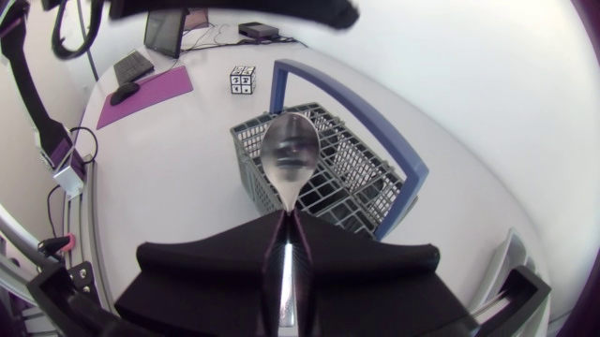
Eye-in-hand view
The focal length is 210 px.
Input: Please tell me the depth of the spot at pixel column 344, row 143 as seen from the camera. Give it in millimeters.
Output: 282
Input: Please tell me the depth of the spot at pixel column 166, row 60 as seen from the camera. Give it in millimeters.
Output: 767
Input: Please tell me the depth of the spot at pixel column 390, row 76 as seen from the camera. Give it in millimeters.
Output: 643
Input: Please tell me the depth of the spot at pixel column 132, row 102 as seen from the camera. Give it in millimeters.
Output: 533
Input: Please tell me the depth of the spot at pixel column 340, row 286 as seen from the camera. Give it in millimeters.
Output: 39
